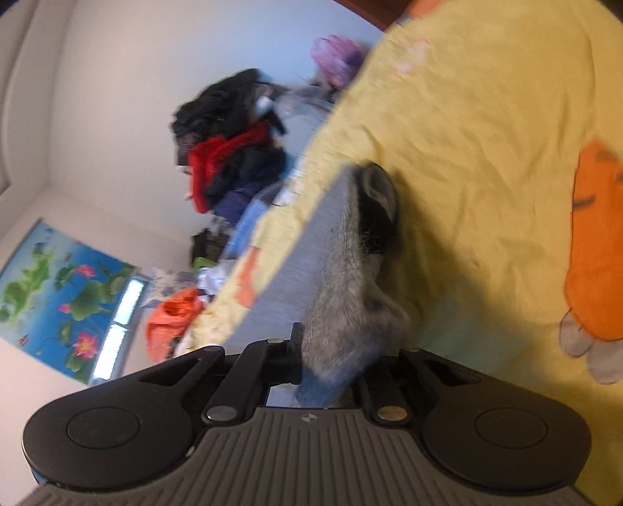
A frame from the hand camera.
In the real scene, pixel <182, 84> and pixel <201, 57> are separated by 25 centimetres, point to point.
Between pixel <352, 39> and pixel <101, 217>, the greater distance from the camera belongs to pixel <101, 217>.
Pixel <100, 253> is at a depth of 223 centimetres.
